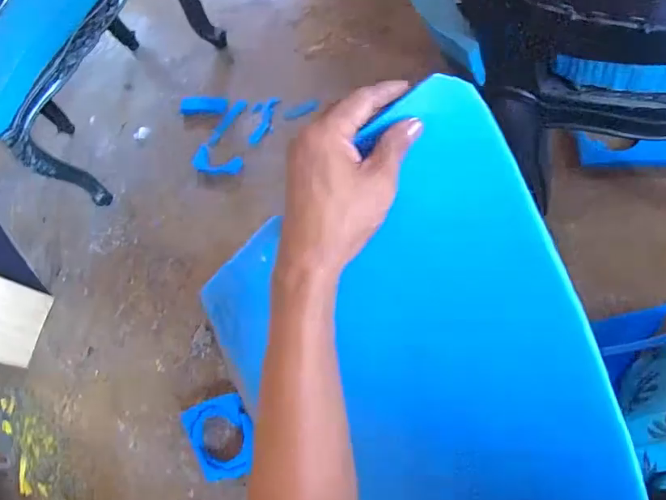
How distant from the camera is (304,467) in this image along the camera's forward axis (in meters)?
0.31

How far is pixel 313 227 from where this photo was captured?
12.05 inches

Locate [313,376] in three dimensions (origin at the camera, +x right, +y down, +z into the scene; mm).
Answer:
(-15, 81, 319)

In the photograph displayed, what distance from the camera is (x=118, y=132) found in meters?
1.39

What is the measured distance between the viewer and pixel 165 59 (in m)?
1.39

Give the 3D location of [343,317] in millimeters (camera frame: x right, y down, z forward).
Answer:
(9, 62, 464)

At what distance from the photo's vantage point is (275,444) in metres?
0.32

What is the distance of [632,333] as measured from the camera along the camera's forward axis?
2.162 ft

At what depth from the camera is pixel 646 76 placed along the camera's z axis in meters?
0.38

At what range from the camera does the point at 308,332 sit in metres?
0.31

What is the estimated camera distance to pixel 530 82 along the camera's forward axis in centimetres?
45.8
